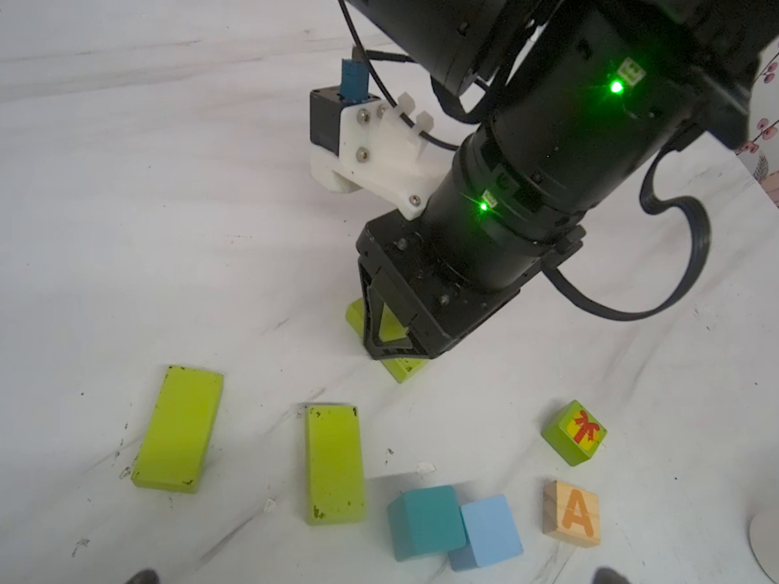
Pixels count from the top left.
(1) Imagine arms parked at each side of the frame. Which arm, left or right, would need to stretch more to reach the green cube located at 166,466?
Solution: right
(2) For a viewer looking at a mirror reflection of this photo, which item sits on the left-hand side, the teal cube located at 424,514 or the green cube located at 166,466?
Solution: the teal cube
